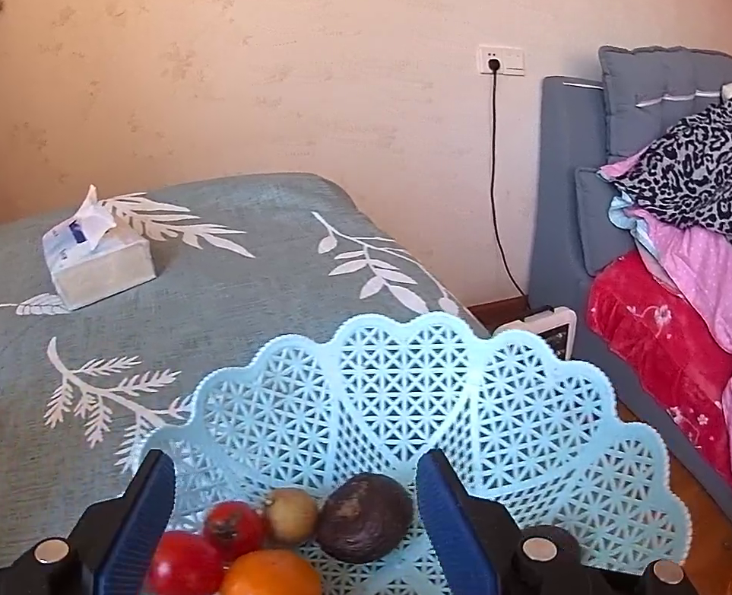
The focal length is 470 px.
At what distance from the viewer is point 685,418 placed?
0.998m

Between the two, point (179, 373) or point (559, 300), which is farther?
point (559, 300)

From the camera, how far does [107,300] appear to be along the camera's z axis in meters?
0.369

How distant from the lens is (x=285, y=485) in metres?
0.208

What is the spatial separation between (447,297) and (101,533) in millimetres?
316

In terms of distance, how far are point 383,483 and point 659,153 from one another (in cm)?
143.8

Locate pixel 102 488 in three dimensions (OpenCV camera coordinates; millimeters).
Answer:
(-138, 101, 205)

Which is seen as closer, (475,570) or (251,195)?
(475,570)

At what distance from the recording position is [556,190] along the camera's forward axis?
4.635 ft

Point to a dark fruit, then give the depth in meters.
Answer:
(363,517), 0.170 meters

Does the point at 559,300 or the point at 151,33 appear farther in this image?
the point at 559,300

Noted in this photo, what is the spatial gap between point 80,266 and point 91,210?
0.090 m

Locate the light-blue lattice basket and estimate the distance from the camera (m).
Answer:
[411, 360], 0.237 m

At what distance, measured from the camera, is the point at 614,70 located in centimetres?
115.7

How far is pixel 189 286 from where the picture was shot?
38.5 centimetres

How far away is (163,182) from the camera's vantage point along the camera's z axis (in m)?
1.099

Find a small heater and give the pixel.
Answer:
(540, 329)

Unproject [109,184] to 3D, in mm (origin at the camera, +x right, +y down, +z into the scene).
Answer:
(-641, -305, 1046)

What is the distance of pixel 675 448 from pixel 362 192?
3.789 feet

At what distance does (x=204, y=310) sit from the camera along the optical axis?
1.164 feet
